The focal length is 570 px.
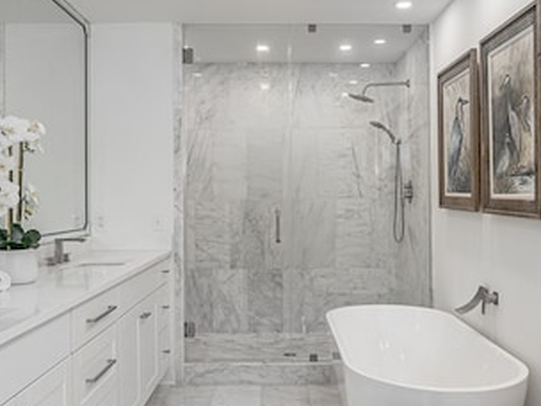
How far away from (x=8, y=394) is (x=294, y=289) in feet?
9.02

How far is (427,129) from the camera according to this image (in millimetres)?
3936

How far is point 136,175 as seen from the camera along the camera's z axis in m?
3.95

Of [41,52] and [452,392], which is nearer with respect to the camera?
[452,392]

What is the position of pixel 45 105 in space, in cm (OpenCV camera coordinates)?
(-130, -56, 327)

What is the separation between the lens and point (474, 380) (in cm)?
283

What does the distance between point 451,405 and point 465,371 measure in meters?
0.87

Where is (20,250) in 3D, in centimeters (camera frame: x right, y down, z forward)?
(-112, 21, 254)

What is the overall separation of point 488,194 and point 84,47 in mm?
2791

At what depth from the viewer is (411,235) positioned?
159 inches

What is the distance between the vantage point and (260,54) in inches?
160

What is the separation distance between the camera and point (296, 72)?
4083 mm

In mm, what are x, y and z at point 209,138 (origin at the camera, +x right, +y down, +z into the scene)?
(-441, -468, 4069)

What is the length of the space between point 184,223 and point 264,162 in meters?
0.72

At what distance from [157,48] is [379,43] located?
1.57 meters

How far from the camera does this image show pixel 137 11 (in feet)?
12.1

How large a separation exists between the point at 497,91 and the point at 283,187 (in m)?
1.78

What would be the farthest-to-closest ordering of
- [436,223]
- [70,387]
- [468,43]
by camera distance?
[436,223]
[468,43]
[70,387]

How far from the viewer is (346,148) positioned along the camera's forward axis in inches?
160

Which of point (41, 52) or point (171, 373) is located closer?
point (41, 52)

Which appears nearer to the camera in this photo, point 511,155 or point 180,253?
point 511,155

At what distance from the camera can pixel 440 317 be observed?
337cm

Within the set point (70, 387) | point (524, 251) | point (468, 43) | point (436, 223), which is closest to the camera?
point (70, 387)
